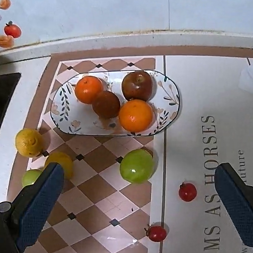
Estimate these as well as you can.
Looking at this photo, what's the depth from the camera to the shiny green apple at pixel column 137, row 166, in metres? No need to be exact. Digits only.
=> 0.32
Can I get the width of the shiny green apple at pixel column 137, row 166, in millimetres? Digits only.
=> 56
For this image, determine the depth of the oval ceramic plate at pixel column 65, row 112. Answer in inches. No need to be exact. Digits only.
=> 17
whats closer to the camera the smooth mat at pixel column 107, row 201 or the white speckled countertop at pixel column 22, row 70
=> smooth mat
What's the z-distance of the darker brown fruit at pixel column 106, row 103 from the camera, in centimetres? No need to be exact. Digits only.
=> 38
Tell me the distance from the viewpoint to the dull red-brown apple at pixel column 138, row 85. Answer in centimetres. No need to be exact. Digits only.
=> 39
